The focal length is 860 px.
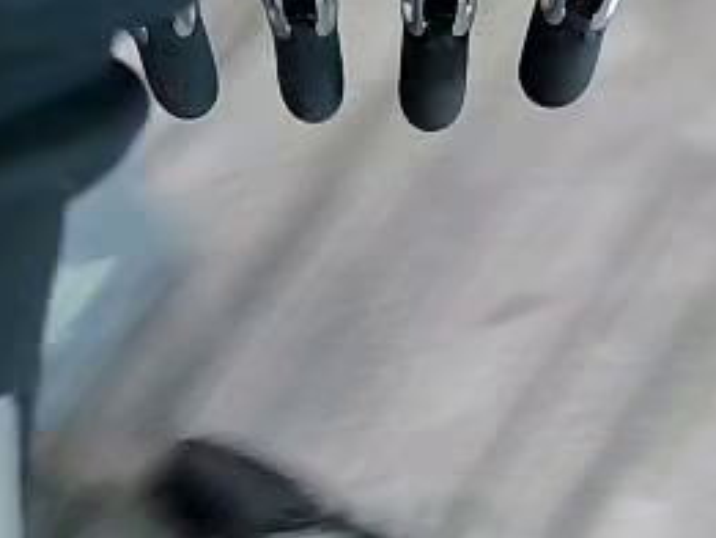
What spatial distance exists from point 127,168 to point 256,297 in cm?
11.6

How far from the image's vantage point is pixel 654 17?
65.5cm

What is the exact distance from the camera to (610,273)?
0.602 metres

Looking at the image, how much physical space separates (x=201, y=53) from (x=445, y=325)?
0.430 meters

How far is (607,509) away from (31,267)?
1.783 ft

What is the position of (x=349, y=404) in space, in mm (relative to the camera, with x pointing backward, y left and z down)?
(-564, 6, 90)

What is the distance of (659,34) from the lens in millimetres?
651

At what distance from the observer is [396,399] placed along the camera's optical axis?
0.567 meters

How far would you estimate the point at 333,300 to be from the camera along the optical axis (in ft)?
1.915

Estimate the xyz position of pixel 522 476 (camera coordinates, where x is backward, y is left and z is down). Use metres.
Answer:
(-0.559, -0.108, 0.137)

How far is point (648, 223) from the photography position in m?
0.612

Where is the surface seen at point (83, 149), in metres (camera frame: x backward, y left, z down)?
(-0.066, 0.021, -0.009)

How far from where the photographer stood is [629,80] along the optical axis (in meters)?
0.640

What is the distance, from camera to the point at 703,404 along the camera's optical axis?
578mm

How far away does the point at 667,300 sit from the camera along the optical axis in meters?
0.597

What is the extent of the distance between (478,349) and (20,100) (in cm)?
53.6

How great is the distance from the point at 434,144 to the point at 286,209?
0.116m
